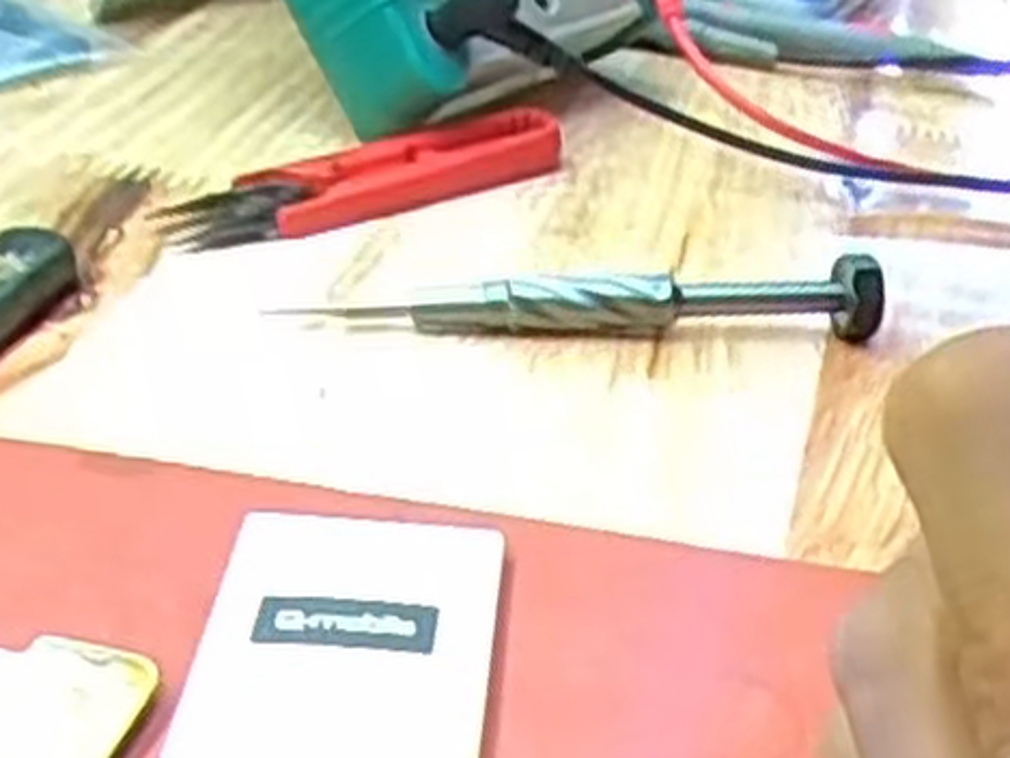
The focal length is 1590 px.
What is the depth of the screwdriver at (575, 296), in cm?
32.6
